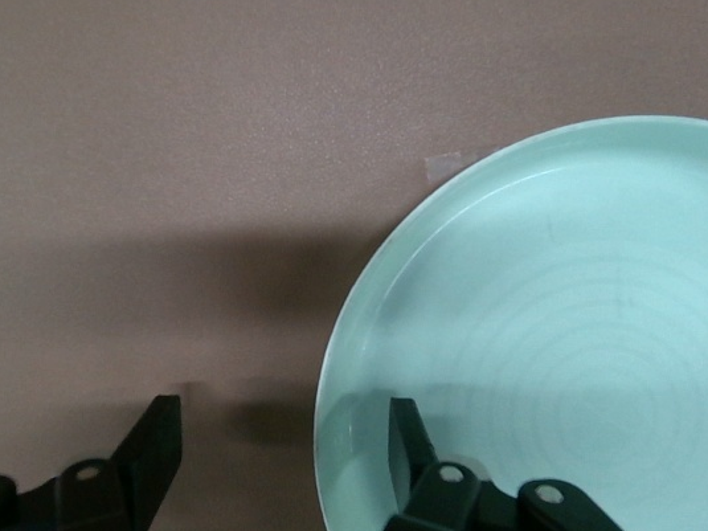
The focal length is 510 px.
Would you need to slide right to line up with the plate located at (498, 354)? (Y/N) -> Y
